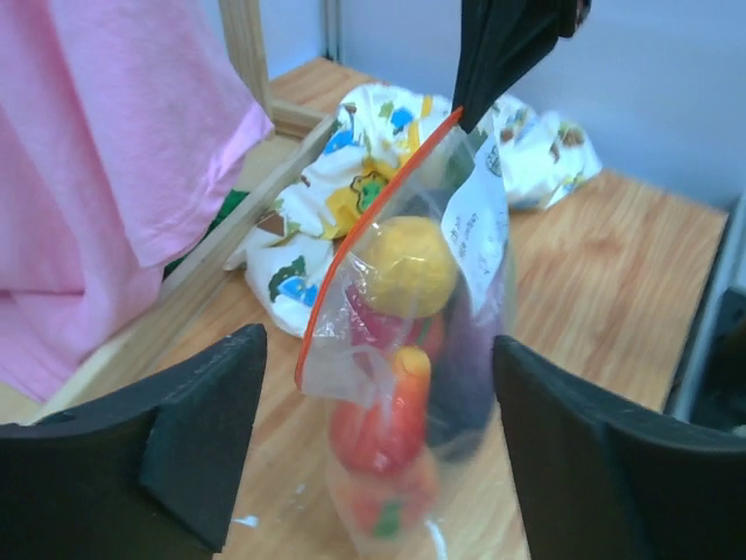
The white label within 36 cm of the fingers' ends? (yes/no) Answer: Yes.
